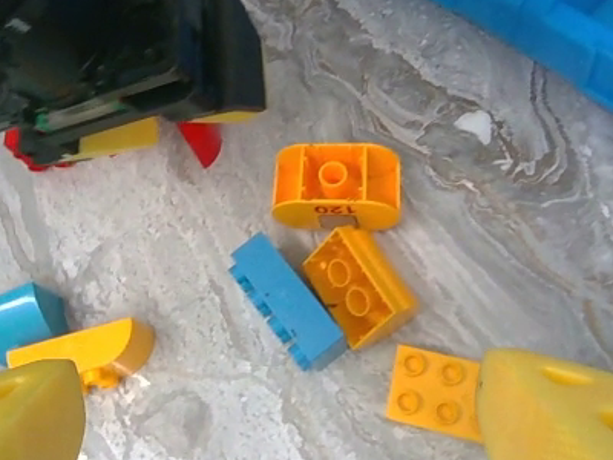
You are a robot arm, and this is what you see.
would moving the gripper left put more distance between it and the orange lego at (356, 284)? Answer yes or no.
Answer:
Yes
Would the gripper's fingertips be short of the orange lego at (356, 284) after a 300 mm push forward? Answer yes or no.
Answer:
No
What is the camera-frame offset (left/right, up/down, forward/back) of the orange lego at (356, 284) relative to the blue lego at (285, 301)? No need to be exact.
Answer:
Right by 33 mm, then up by 7 mm, then forward by 5 mm
